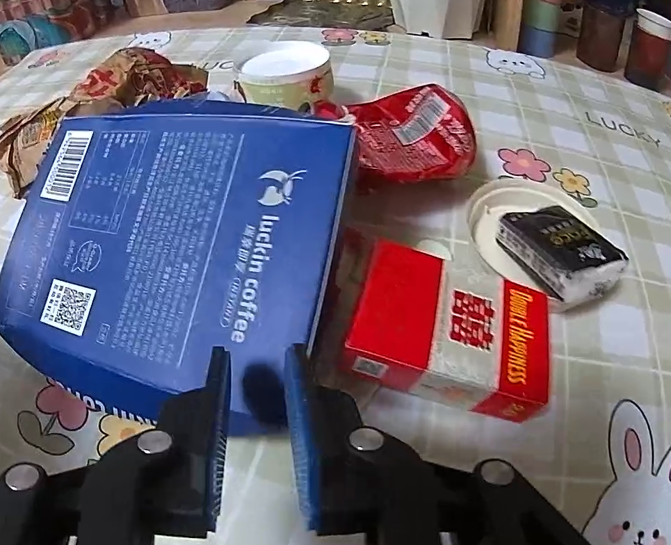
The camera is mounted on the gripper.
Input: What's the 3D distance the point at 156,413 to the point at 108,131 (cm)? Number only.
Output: 13.1
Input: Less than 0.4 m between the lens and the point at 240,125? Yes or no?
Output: Yes
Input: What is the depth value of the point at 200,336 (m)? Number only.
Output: 0.143
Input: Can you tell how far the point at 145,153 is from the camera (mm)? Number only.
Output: 168
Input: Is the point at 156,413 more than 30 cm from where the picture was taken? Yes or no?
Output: No
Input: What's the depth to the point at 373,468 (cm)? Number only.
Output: 7.2
